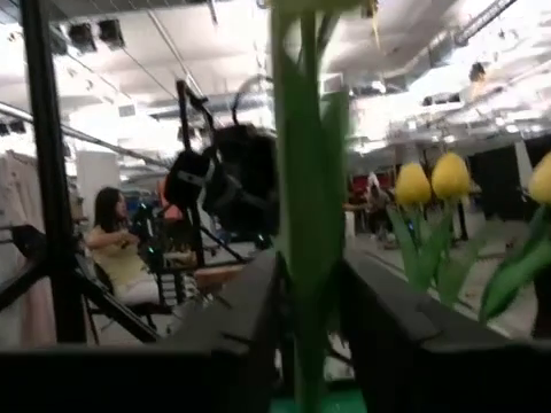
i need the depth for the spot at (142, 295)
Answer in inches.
91.5 in

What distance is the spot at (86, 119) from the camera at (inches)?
189.2 in

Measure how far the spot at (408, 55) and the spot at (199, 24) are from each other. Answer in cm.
275.6 cm

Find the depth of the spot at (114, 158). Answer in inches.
192.0 in

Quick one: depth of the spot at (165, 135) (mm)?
5053 mm

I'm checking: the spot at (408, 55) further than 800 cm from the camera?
no

